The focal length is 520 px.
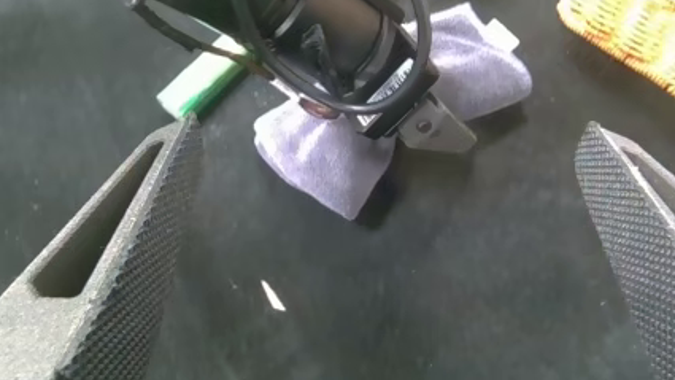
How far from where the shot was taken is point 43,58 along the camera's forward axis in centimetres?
43.5

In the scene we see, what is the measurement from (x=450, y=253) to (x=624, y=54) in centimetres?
18.2

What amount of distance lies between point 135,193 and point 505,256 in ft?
0.761

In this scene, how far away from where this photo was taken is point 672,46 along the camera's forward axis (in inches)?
11.80

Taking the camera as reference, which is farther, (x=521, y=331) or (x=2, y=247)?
(x=2, y=247)

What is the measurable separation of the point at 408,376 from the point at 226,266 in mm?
125

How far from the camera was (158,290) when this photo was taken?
0.106 metres

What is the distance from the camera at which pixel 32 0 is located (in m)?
0.475

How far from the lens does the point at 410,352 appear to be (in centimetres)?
27.7

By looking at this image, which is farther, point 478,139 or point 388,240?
point 478,139

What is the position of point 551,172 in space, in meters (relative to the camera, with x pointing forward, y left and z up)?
(0.310, -0.131, 0.011)

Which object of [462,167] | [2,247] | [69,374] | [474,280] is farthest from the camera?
[2,247]

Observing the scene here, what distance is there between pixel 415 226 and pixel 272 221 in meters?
0.090

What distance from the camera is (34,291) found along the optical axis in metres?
0.085

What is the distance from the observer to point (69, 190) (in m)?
0.366

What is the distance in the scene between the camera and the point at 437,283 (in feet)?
0.956

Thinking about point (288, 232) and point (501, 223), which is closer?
point (501, 223)

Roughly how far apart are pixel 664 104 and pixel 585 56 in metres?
0.059

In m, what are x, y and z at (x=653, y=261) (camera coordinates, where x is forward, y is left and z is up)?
(0.098, -0.061, -0.014)

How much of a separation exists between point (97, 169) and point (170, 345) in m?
0.145

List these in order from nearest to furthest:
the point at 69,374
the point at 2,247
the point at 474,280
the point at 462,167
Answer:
the point at 69,374
the point at 474,280
the point at 462,167
the point at 2,247

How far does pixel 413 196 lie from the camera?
31.9cm

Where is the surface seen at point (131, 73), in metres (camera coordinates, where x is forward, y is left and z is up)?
(0.409, 0.164, 0.093)
